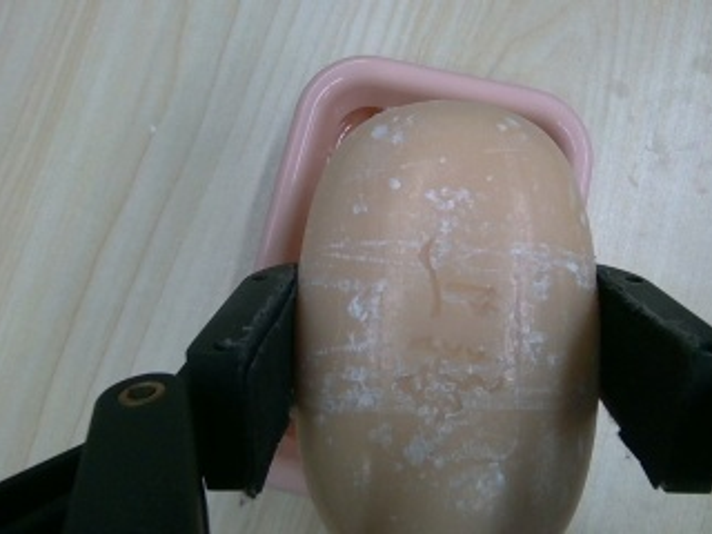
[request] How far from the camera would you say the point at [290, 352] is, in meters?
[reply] 0.086 m
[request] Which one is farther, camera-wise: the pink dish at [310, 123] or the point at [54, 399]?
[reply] the point at [54, 399]
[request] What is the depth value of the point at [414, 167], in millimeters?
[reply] 80 mm
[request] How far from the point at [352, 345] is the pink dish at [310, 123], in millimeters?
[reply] 82 mm
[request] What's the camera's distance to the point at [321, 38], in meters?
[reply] 0.173 m
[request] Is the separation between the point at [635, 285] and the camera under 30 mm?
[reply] nope
